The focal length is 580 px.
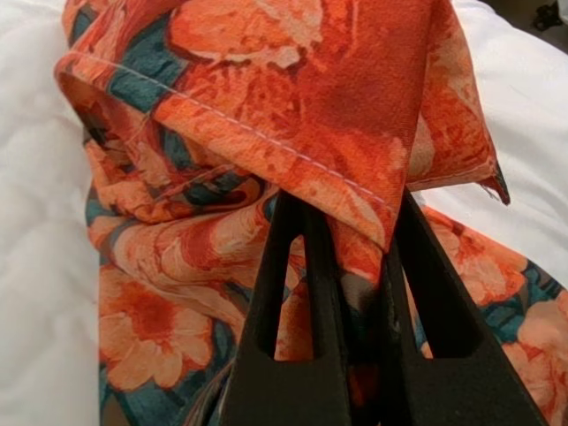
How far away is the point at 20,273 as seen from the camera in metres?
0.389

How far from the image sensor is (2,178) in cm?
41.2

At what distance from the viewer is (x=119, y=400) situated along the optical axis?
1.182ft

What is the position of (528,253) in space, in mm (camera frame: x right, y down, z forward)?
(198, 32, 460)

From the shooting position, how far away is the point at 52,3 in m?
0.475

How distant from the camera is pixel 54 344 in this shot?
377 millimetres

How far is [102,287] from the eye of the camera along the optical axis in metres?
0.388

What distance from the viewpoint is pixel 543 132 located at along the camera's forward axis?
20.12 inches

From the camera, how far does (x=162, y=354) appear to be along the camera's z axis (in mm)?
365

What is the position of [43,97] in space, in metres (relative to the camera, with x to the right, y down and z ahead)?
(-0.185, -0.089, 0.441)

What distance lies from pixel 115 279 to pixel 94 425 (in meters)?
0.093

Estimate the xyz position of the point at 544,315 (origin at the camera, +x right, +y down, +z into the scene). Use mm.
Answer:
(200, 78, 436)

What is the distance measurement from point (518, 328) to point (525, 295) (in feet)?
0.084

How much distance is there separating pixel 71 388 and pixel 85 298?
59mm

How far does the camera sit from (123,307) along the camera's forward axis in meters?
0.376
